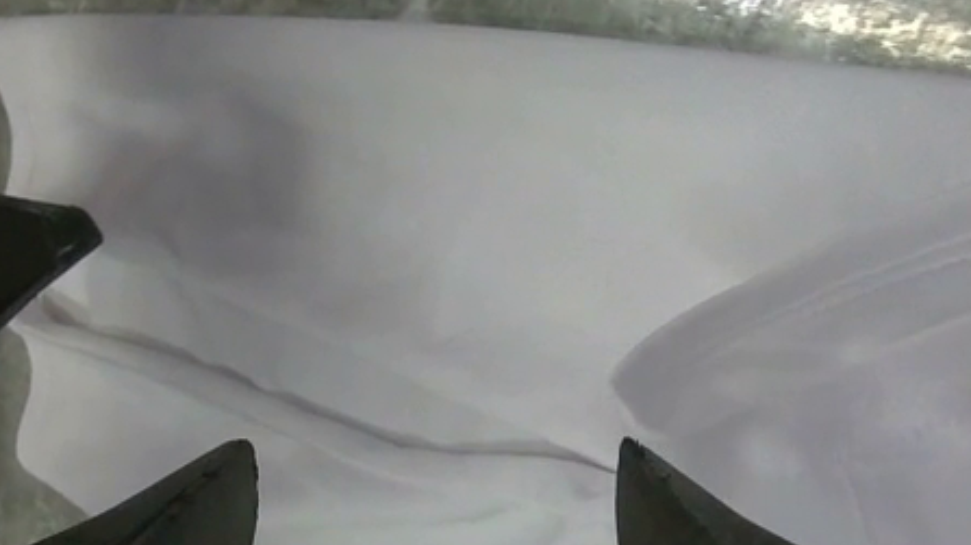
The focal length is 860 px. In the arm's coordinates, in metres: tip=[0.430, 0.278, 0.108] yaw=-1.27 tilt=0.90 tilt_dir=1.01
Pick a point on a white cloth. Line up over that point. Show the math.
White cloth: pixel (389, 252)
Spot straight below the gripper: (668, 365)
Offset right in the image ~ -0.096 m
Offset up in the image ~ 0.022 m
Image right, in the arm's axes = (cos(yaw), sin(yaw)) = (cos(-1.27), sin(-1.27)) = (0.296, -0.955)
Image up, in the arm's axes = (-sin(yaw), cos(yaw)) = (0.955, 0.296)
Move = offset right * image right + offset up * image up = -0.096 * (0.296, -0.955) + 0.022 * (0.955, 0.296) = (-0.007, 0.098) m
New position = tip + move = (0.430, 0.278) + (-0.007, 0.098) = (0.423, 0.376) m
Distance to move = sqrt((-0.007)**2 + 0.098**2) = 0.098 m
Lined up already (within 0.02 m)? 0.098 >= 0.02, so no
